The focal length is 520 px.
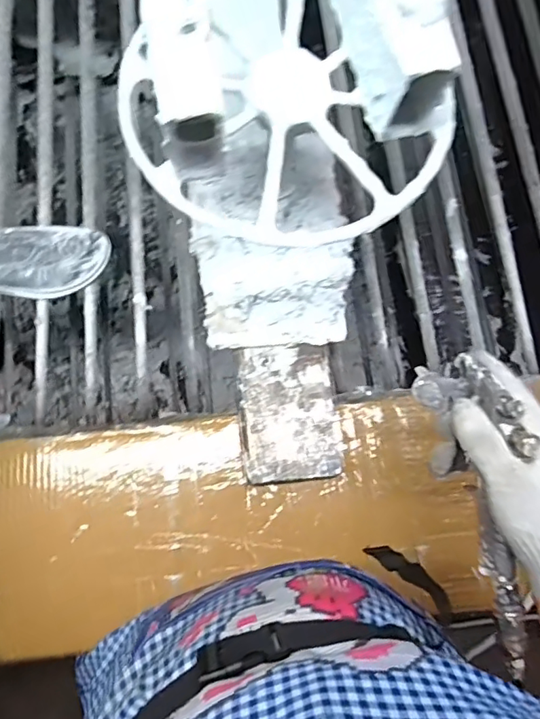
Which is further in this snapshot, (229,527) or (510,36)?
(510,36)

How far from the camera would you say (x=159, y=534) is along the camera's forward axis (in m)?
0.594

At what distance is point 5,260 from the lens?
69.9 cm

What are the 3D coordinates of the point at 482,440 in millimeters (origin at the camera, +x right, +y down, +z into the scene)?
(153, 58, 380)

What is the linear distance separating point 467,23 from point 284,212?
54.9 cm

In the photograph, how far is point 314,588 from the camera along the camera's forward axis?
0.380 m

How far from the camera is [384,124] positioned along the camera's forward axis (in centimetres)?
42.1

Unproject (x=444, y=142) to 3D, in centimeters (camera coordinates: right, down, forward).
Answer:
(14.7, -18.4, 44.3)

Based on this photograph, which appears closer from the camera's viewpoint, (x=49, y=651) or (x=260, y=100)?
(x=260, y=100)

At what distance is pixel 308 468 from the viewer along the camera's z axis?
596 mm

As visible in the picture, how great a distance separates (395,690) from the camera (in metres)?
0.271

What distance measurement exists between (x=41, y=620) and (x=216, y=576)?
0.197m

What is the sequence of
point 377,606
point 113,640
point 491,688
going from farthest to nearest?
point 113,640, point 377,606, point 491,688

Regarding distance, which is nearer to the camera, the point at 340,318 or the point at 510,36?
the point at 340,318

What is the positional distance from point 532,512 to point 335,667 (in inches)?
6.70

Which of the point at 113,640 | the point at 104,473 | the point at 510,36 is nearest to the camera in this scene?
the point at 113,640

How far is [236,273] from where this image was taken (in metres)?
0.606

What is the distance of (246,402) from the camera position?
61.1 cm

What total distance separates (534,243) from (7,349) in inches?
37.88

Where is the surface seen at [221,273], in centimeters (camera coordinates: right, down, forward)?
(-5.8, -10.2, 61.5)

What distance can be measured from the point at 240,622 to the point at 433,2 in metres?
0.447

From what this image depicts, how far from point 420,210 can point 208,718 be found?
106.3 cm

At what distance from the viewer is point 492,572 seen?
409mm
